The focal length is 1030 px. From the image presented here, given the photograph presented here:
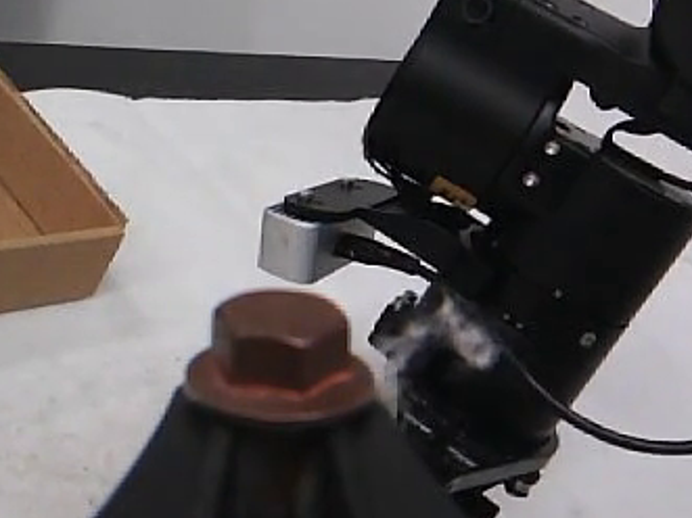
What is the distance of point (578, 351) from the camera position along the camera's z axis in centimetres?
35.0

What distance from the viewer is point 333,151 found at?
0.700 meters

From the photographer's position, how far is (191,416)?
10.5 centimetres

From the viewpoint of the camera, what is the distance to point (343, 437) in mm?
102

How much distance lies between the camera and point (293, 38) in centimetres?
100.3

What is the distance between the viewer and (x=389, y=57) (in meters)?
0.928

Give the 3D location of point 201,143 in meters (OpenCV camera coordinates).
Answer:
(-0.089, -0.072, 0.630)

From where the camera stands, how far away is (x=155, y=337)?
0.468 m

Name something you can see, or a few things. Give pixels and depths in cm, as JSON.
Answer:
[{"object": "copper bolt", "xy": [291, 351], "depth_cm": 9.9}]

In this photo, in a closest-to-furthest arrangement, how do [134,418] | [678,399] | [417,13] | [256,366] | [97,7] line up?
[256,366]
[134,418]
[678,399]
[417,13]
[97,7]

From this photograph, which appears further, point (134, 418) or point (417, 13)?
point (417, 13)

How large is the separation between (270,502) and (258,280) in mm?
446

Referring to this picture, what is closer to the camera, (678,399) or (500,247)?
(500,247)

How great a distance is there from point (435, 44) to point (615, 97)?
5.8 cm

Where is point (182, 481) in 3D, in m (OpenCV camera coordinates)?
(-0.014, 0.020, 0.093)

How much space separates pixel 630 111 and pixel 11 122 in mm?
305

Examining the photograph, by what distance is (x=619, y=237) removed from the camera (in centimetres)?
33.6

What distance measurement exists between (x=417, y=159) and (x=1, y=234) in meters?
0.221
